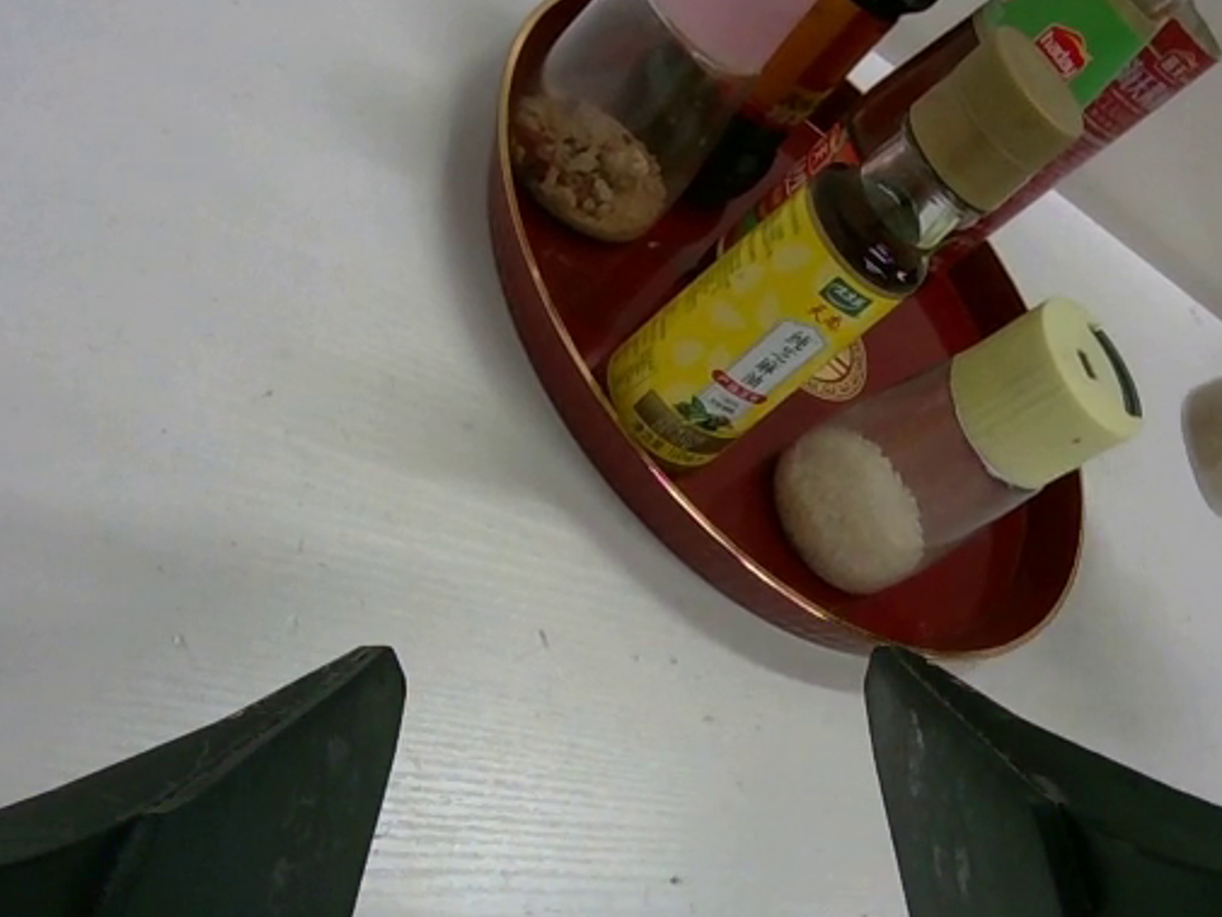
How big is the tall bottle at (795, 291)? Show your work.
Physical span ≈ 13.7 cm
Opposite edges: (629, 431), (1055, 73)
Span in the image = √((1055 - 629)² + (431 - 73)²) = 556 px
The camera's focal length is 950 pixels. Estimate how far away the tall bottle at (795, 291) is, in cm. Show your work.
Depth = focal length × physical span / span in the image = 950 × 13.7 / 556 = 23.4 cm
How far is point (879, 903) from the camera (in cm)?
29.1
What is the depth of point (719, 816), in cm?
26.7
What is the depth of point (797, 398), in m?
0.36
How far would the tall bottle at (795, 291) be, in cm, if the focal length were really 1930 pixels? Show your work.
Depth = focal length × physical span / span in the image = 1930 × 13.7 / 556 = 47.6 cm
